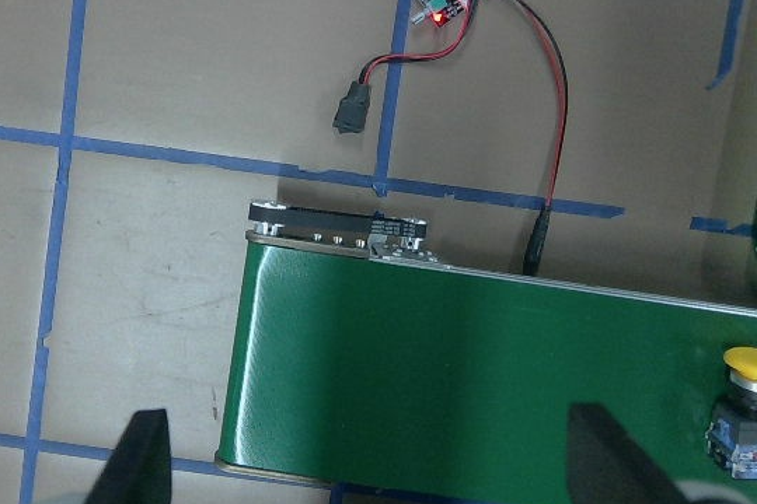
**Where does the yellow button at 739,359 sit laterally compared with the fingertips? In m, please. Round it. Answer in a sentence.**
Seen from the wrist camera, the yellow button at 739,359 is offset from the fingertips by 0.26 m to the right.

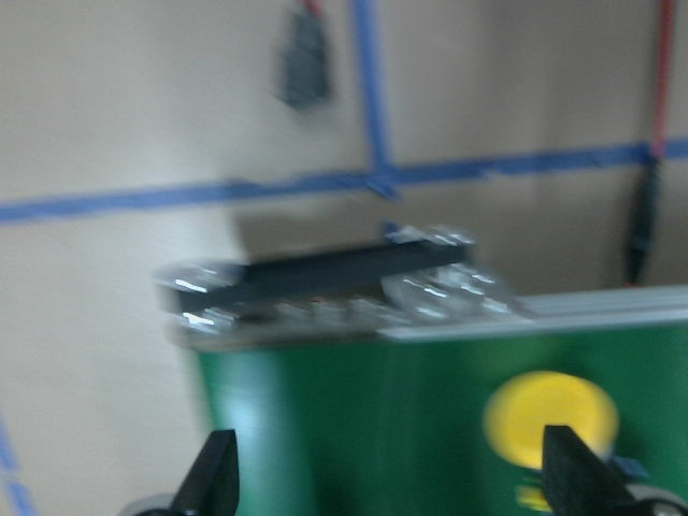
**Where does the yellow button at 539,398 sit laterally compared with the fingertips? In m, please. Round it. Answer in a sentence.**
Seen from the wrist camera, the yellow button at 539,398 is offset from the fingertips by 0.06 m to the right.

